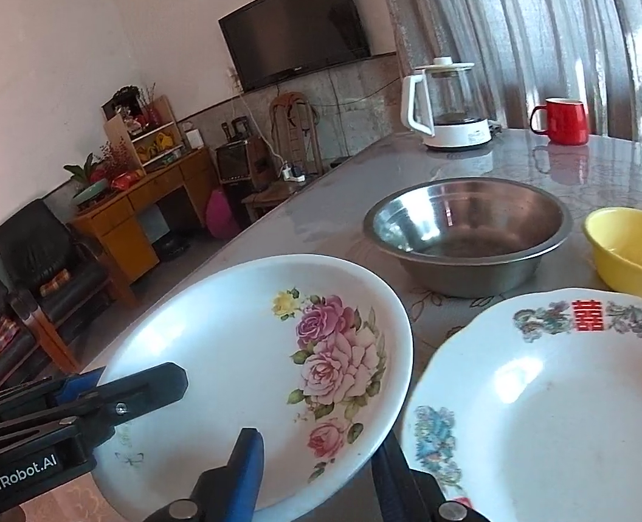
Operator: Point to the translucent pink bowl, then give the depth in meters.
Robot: no translucent pink bowl visible
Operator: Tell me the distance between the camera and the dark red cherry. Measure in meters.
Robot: not visible
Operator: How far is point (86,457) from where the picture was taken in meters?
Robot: 0.088
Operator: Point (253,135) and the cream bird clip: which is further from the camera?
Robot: not in frame
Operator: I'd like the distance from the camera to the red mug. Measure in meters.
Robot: 0.566
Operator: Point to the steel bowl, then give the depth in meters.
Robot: (468,237), 0.336 metres
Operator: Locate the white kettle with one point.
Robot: (450,109)
